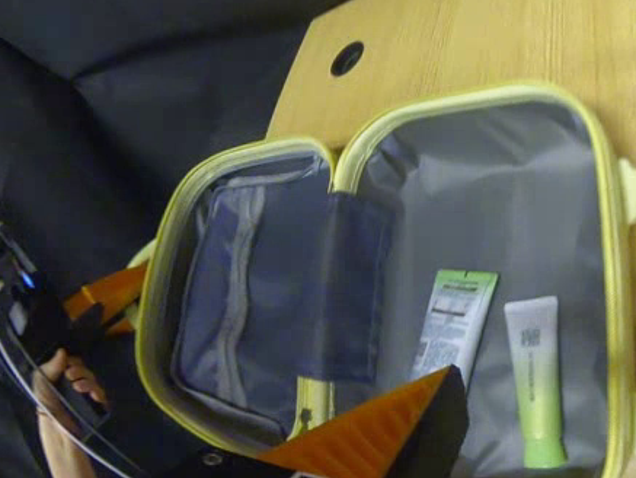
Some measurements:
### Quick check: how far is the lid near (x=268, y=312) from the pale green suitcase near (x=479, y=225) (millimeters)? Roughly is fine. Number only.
228

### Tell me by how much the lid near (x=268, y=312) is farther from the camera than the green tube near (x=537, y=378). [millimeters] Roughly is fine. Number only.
195

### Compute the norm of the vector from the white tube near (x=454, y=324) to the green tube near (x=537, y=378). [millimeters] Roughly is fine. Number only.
71

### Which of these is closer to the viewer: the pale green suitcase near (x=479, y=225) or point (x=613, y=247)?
point (x=613, y=247)

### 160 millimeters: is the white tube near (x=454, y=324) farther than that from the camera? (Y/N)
Y

